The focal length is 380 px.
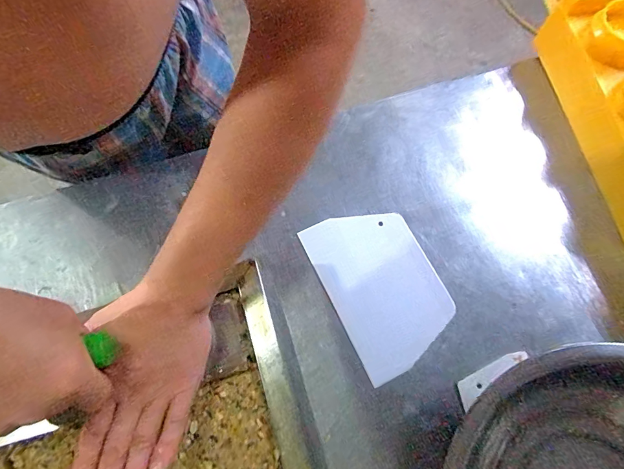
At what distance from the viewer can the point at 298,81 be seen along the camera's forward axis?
0.900ft

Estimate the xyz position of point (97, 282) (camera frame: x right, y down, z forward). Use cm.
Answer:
(-25.2, 5.6, 44.0)

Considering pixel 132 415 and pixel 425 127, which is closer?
pixel 132 415

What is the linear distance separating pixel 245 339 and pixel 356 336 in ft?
0.405

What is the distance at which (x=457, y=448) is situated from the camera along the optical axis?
382mm

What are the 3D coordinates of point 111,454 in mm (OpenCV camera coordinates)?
(-166, 182, 310)

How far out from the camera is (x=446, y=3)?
169.2 centimetres

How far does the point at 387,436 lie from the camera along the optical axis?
0.383 m

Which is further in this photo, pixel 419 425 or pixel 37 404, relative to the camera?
pixel 419 425

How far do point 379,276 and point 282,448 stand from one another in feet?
0.678

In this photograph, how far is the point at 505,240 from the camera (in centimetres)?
46.0

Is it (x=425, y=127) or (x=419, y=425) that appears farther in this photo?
(x=425, y=127)

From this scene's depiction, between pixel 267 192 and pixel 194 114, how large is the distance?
11.20 inches

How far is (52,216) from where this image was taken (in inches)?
18.45

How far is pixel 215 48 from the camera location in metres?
0.516

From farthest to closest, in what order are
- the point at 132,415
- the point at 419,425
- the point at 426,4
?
1. the point at 426,4
2. the point at 419,425
3. the point at 132,415

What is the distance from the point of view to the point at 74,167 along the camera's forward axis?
46.9cm

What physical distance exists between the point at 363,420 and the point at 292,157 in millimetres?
275

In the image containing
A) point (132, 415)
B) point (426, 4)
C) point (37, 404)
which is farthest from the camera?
point (426, 4)

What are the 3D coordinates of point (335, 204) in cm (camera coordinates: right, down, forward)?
(3.0, -3.8, 47.1)

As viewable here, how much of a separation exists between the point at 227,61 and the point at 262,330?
0.395 m

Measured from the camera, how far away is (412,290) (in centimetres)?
43.5
